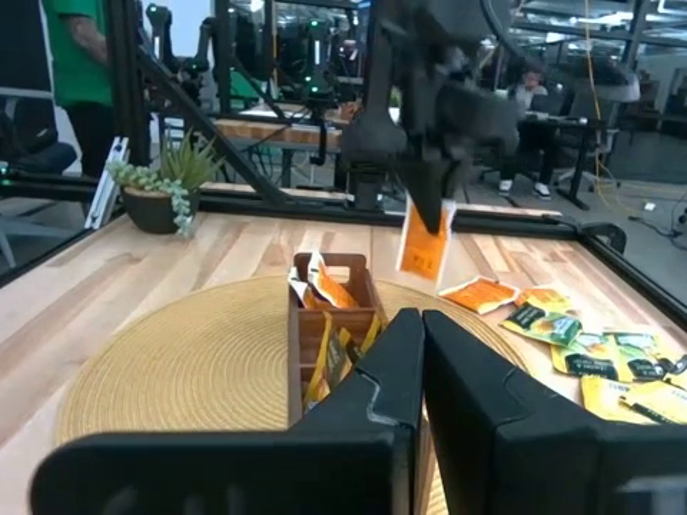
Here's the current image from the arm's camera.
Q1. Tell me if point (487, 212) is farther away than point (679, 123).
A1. No.

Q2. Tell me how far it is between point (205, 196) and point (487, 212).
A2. Approximately 47.8 cm.

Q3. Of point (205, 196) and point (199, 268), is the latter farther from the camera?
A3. No.

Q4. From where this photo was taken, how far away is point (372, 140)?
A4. Approximately 35.8 cm.

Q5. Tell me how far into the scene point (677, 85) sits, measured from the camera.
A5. Approximately 400.7 cm.

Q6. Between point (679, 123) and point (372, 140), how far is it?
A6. Approximately 507.3 cm.

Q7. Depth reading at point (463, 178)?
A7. Approximately 42.0 cm.

